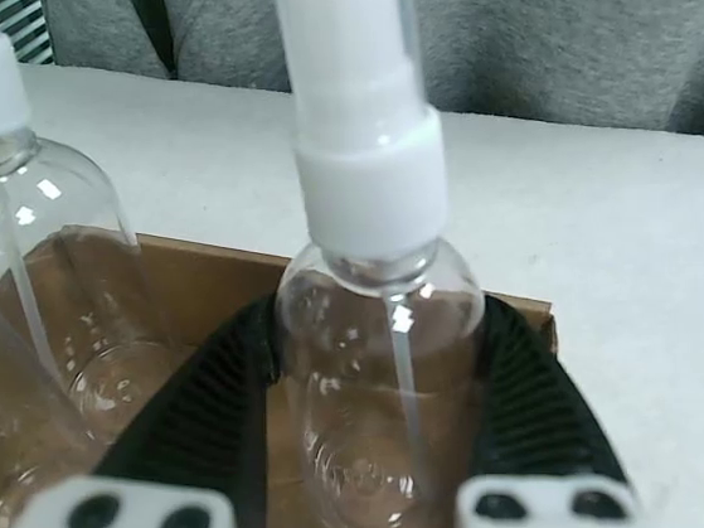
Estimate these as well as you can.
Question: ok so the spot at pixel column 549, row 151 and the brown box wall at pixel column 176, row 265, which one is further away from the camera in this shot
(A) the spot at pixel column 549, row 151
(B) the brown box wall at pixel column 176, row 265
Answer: (A) the spot at pixel column 549, row 151

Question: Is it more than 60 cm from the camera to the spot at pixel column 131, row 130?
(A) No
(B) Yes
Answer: (A) No

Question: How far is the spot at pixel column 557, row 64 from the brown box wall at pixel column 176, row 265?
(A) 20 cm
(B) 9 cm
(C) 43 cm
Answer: (A) 20 cm

